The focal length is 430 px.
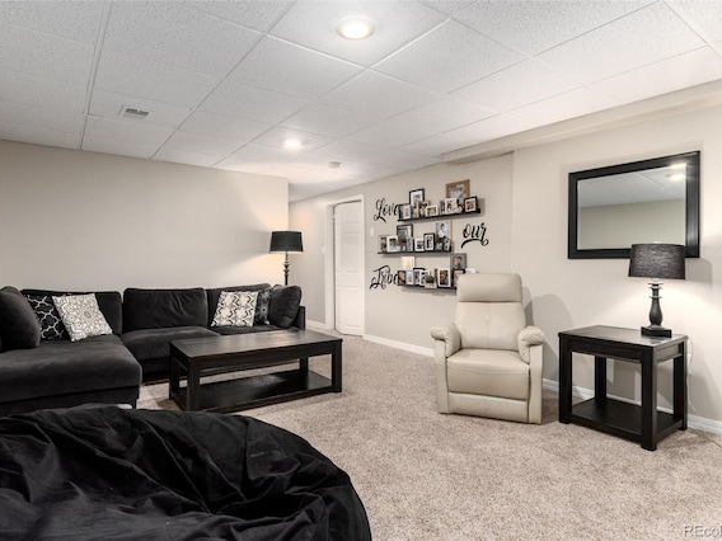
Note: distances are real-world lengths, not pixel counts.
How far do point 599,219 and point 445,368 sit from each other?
69.8 inches

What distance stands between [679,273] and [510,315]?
1.19 m

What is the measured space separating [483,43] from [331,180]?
12.7ft

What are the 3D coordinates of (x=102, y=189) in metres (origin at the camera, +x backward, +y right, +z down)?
(-4.58, -2.77, -0.86)

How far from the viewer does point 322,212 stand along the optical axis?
710cm

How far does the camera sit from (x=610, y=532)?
1.81 m

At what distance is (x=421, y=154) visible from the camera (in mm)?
4578

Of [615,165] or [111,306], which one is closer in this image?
[615,165]

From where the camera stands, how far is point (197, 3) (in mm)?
1930

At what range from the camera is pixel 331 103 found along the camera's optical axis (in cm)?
314

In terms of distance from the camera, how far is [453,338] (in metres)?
3.33

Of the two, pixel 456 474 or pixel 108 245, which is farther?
pixel 108 245

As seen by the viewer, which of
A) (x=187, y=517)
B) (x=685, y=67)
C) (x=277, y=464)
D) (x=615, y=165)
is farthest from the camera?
(x=615, y=165)

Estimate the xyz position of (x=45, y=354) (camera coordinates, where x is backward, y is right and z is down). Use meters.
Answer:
(-2.99, -2.21, 0.59)

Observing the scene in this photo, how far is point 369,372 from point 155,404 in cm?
197

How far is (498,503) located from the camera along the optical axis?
202 centimetres

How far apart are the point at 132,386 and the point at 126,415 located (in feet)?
5.90

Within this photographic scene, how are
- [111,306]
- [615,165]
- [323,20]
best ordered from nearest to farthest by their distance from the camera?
[323,20]
[615,165]
[111,306]

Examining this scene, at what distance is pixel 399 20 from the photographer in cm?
208

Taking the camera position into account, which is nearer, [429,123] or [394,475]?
[394,475]

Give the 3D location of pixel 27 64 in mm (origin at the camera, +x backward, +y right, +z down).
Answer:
(-2522, -1969, -1219)

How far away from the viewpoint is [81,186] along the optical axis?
4467mm

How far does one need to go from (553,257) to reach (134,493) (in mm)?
3618
